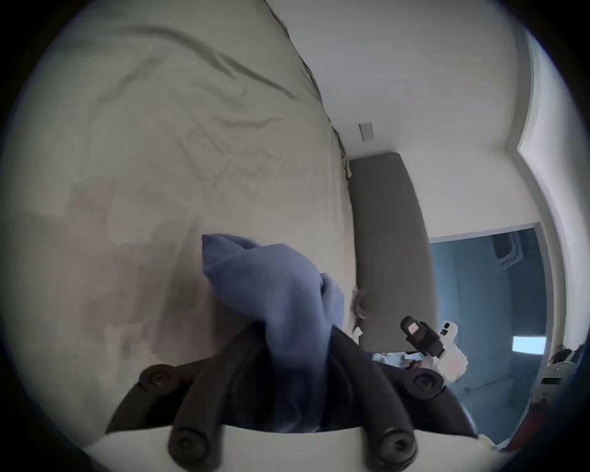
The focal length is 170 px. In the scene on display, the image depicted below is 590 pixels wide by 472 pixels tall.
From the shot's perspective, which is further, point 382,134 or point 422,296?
point 382,134

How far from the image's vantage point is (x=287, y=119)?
38.3 cm

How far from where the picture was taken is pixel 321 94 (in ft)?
3.045

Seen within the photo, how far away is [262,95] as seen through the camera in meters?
0.281

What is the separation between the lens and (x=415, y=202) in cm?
104.4

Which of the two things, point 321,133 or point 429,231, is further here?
point 429,231

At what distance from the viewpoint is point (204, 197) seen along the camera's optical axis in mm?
171

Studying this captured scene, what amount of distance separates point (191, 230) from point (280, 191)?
204mm

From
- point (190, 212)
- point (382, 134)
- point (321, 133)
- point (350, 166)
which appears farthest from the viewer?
point (350, 166)

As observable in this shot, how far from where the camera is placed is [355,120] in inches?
42.36

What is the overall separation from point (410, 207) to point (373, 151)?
598mm

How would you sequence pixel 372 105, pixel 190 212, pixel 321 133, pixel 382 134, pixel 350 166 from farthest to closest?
pixel 350 166 > pixel 382 134 > pixel 372 105 > pixel 321 133 > pixel 190 212

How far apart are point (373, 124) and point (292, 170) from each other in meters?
1.144

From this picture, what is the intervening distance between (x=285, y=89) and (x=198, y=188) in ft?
1.467

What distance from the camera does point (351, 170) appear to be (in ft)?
4.690

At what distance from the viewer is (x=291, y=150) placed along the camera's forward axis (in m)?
0.391

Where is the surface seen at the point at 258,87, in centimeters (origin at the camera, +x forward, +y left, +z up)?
(26.8, 7.5, 30.8)

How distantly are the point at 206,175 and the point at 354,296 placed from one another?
90.3cm

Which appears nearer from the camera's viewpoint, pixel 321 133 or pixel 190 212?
pixel 190 212

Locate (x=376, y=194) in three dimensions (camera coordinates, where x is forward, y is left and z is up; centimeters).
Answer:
(121.3, -61.6, 32.5)

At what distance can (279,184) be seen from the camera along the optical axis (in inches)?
12.81

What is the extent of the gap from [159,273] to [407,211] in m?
1.299

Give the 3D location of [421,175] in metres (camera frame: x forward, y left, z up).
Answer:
(1.171, -1.065, 0.518)
